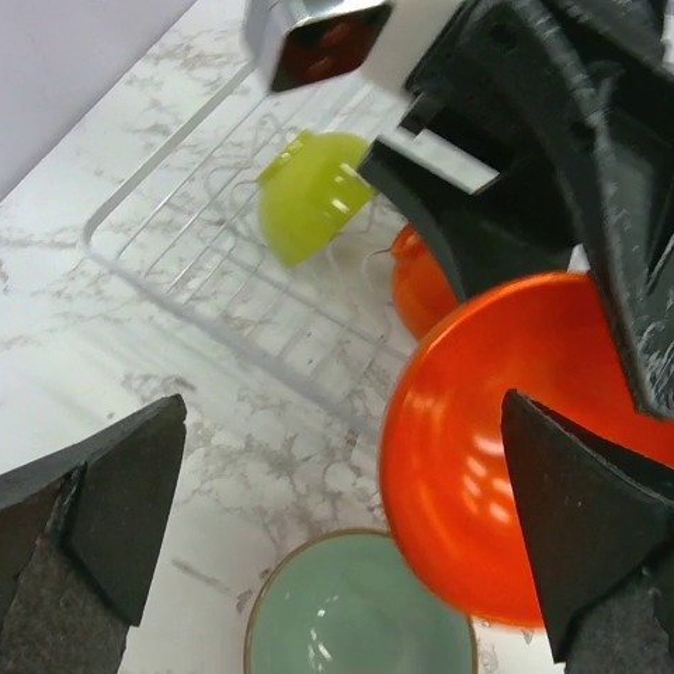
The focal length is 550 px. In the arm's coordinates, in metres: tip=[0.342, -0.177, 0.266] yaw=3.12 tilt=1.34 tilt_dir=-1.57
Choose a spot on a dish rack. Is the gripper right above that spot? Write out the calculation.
Dish rack: pixel (176, 230)
Spot straight below the gripper: (385, 528)
Gap right in the picture ≈ -0.177 m
Gap up in the picture ≈ 0.253 m
Picture right, in the arm's axes = (cos(yaw), sin(yaw)) = (cos(3.12), sin(3.12)) = (-1.000, 0.022)
Picture up, in the arm's axes = (-sin(yaw), cos(yaw)) = (-0.022, -1.000)
Move = gap right × picture right + gap up × picture up = -0.177 × (-1.000, 0.022) + 0.253 × (-0.022, -1.000) = (0.171, -0.257) m
Target = tip + move = (0.342, -0.177) + (0.171, -0.257) = (0.513, -0.434) m
Length of the move = √(0.171² + (-0.257)²) = 0.309 m
Lined up (within 0.02 m)? 0.309 ≥ 0.02, so no
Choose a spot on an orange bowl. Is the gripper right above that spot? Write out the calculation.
Orange bowl: pixel (534, 337)
Spot straight below the gripper: (385, 528)
Gap right in the picture ≈ 0.061 m
Gap up in the picture ≈ 0.031 m
Picture right, in the arm's axes = (cos(yaw), sin(yaw)) = (cos(3.12), sin(3.12)) = (-1.000, 0.022)
Picture up, in the arm's axes = (-sin(yaw), cos(yaw)) = (-0.022, -1.000)
Move = gap right × picture right + gap up × picture up = 0.061 × (-1.000, 0.022) + 0.031 × (-0.022, -1.000) = (-0.062, -0.030) m
Target = tip + move = (0.342, -0.177) + (-0.062, -0.030) = (0.280, -0.207) m
Length of the move = √((-0.062)² + (-0.030)²) = 0.069 m
Lined up (within 0.02 m)? 0.069 ≥ 0.02, so no
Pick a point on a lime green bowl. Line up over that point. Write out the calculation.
Lime green bowl: pixel (313, 188)
Spot straight below the gripper: (385, 528)
Gap right in the picture ≈ -0.035 m
Gap up in the picture ≈ 0.201 m
Picture right, in the arm's axes = (cos(yaw), sin(yaw)) = (cos(3.12), sin(3.12)) = (-1.000, 0.022)
Picture up, in the arm's axes = (-sin(yaw), cos(yaw)) = (-0.022, -1.000)
Move = gap right × picture right + gap up × picture up = -0.035 × (-1.000, 0.022) + 0.201 × (-0.022, -1.000) = (0.031, -0.202) m
Target = tip + move = (0.342, -0.177) + (0.031, -0.202) = (0.373, -0.379) m
Length of the move = √(0.031² + (-0.202)²) = 0.204 m
Lined up to begin with (within 0.02 m)? 0.204 ≥ 0.02, so no
